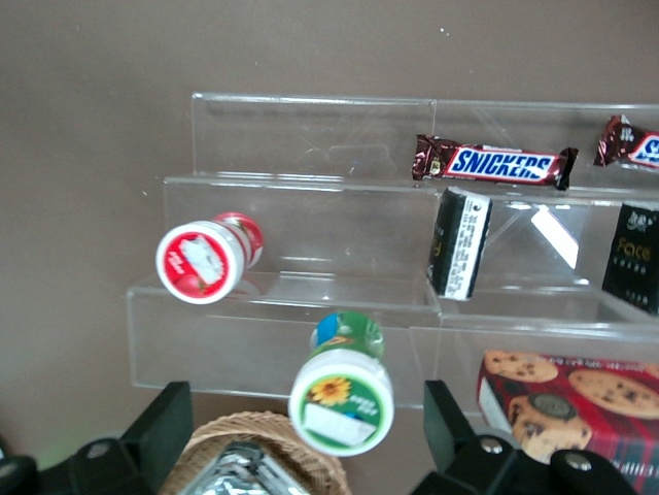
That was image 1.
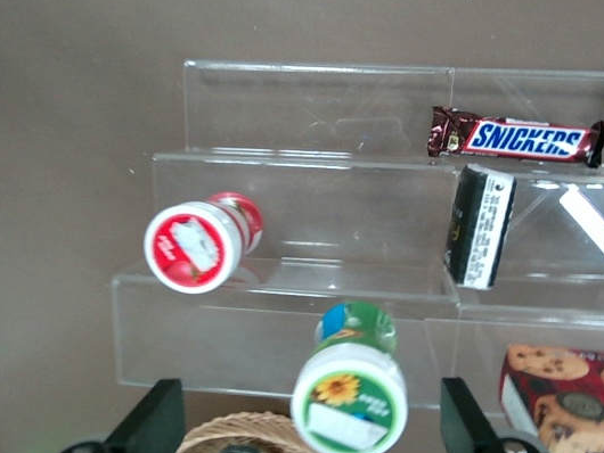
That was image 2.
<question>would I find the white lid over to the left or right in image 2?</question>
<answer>Left.</answer>
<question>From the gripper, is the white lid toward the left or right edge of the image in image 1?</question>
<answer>Left.</answer>
